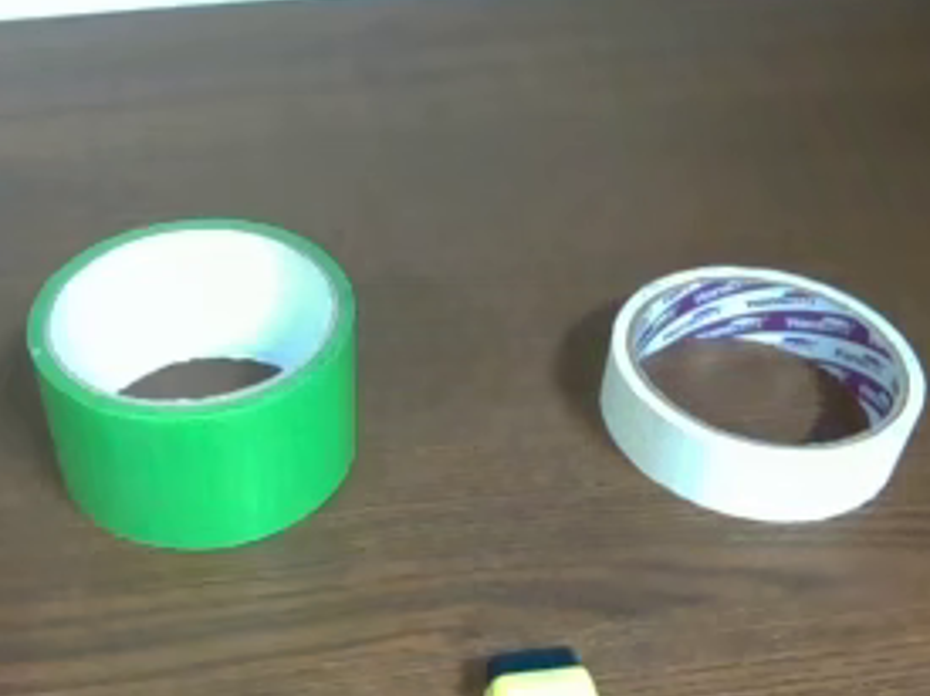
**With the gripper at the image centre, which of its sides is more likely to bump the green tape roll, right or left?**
left

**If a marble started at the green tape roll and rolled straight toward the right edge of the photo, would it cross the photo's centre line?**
yes

